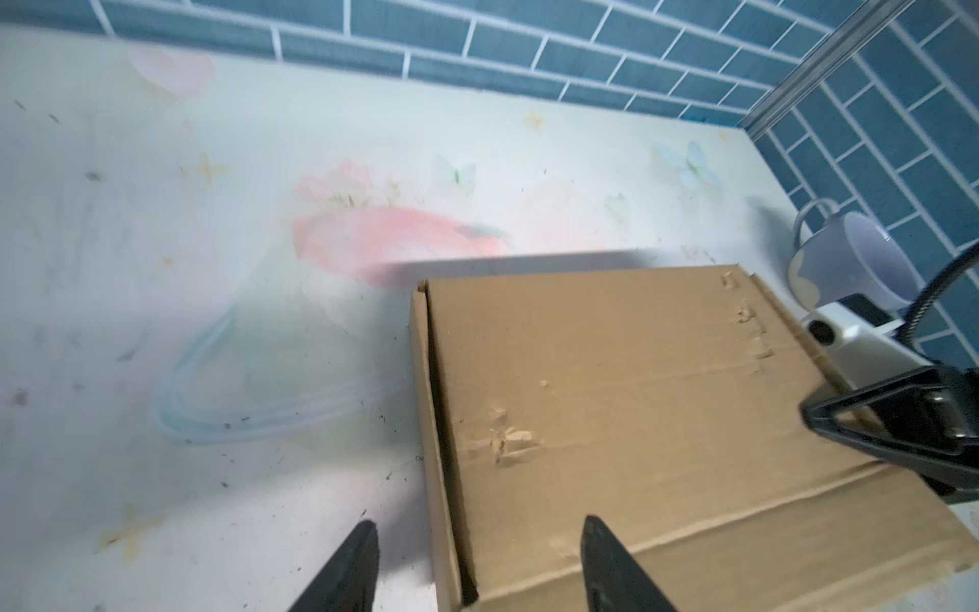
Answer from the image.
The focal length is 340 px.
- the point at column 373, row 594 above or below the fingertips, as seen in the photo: below
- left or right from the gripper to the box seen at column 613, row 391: right
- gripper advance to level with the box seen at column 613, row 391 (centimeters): 11
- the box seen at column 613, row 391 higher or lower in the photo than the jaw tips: higher
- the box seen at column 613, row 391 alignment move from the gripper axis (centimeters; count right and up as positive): [8, -3]
